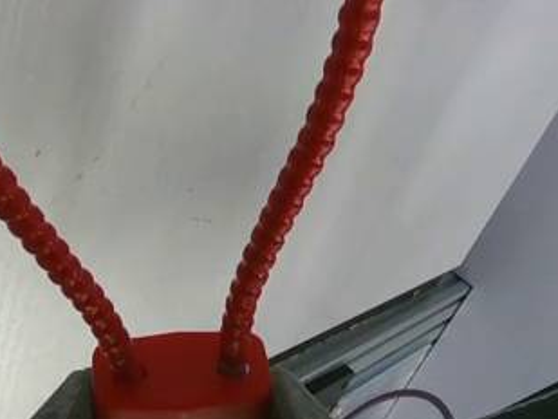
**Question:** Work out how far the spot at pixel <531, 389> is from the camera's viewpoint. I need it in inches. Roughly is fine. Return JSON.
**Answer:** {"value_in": 27}

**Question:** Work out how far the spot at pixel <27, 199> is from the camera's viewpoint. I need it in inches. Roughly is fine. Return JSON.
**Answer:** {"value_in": 4}

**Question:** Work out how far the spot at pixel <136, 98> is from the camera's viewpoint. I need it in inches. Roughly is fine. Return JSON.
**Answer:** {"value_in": 9}

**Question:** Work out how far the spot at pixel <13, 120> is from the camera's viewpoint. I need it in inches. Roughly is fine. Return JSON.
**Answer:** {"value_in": 7}

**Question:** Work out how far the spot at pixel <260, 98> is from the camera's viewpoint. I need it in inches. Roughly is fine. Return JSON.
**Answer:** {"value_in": 11}

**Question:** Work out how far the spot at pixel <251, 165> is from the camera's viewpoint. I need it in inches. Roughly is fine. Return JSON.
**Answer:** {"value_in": 12}

